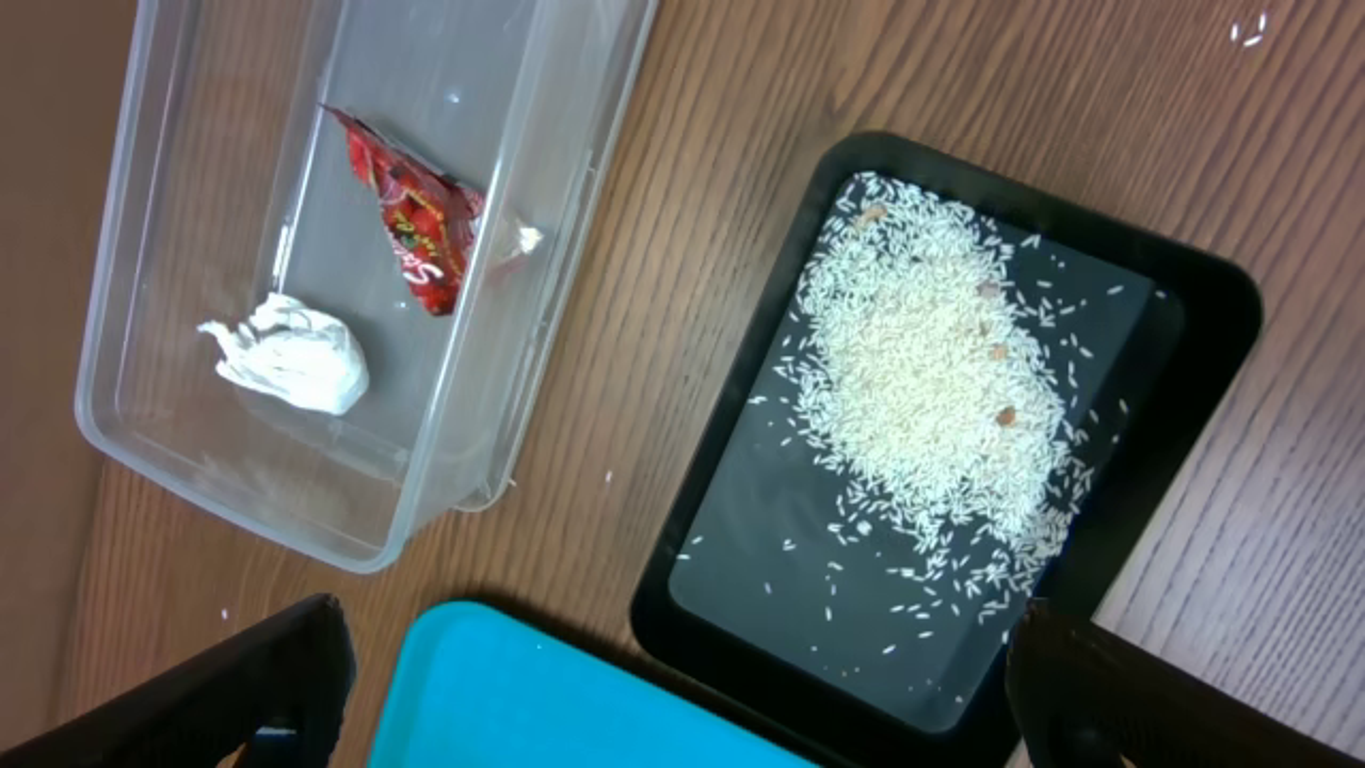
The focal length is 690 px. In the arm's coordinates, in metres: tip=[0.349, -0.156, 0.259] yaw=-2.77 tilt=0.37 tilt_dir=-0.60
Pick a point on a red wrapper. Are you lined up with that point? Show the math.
Red wrapper: pixel (429, 203)
Going straight down, the gripper lands at: (789, 385)
Offset right in the image ≈ -0.177 m
Offset up in the image ≈ 0.091 m
Image right, in the arm's axes = (cos(yaw), sin(yaw)) = (cos(-2.77), sin(-2.77)) = (-0.932, -0.363)
Image up, in the arm's axes = (-sin(yaw), cos(yaw)) = (0.363, -0.932)
Move = offset right × image right + offset up × image up = -0.177 × (-0.932, -0.363) + 0.091 × (0.363, -0.932) = (0.198, -0.021) m
Target = tip + move = (0.349, -0.156) + (0.198, -0.021) = (0.547, -0.177) m
Length of the move = √(0.198² + (-0.021)²) = 0.199 m
Lined up (within 0.02 m)? 0.199 ≥ 0.02, so no
